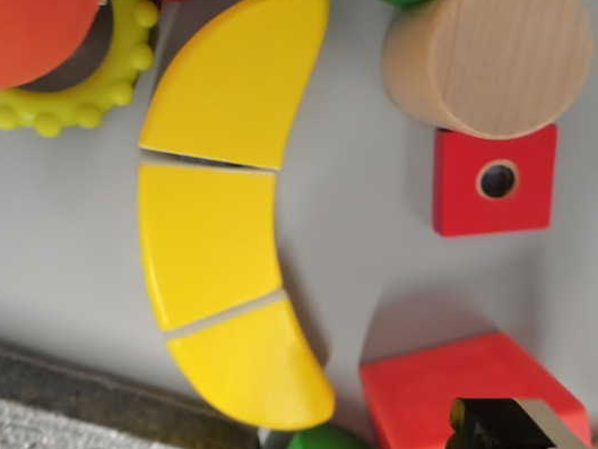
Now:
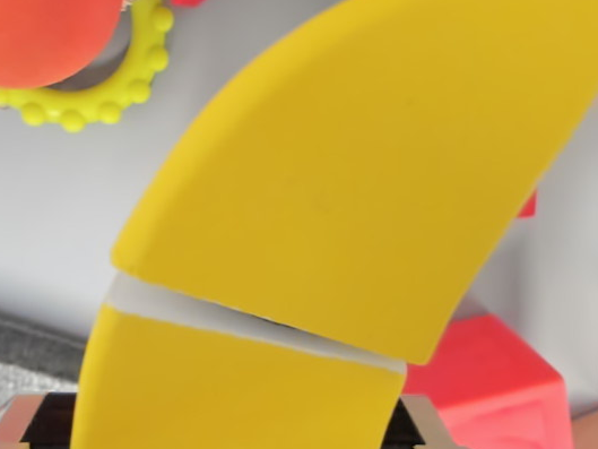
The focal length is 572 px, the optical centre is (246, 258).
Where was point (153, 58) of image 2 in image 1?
[136, 55]
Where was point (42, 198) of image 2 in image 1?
[16, 209]
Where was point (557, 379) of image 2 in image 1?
[579, 409]
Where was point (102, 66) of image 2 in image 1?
[81, 65]
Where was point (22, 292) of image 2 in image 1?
out of view
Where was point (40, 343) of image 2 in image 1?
[14, 366]
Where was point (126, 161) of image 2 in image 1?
[107, 168]
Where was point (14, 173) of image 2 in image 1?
out of view
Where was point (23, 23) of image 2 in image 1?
out of view
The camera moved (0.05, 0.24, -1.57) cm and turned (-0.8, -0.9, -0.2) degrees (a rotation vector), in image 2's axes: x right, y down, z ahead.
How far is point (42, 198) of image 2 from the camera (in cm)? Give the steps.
Match in image 1: (16, 209)
Lens distortion: small
With the camera's turn undone = (16, 209) rotated by (0.8, 0.9, 0.2) degrees = (26, 200)
Disparity in x = 26 − 42 = -16 px
Pixels from centre = 26 − 246 = -220 px
Depth = (focal length × move right − pixels from centre × move ahead) / disparity = (572 × 0.05 − (-220) × (-1.57)) / (-16) = (28.6 − 345.4) / (-16) = -316.8 / (-16) = 19.8 cm
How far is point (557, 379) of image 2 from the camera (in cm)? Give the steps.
Match in image 1: (579, 409)
Lens distortion: small
With the camera's turn undone = (579, 409) rotated by (0.8, 0.9, 0.2) degrees = (589, 403)
Disparity in x = 589 − 557 = 32 px
Pixels from centre = 589 − 246 = 343 px
Depth = (focal length × move right − pixels from centre × move ahead) / disparity = (572 × 0.05 − 343 × (-1.57)) / 32 = (28.6 − (-538.51)) / 32 = 567.11 / 32 = 17.7 cm
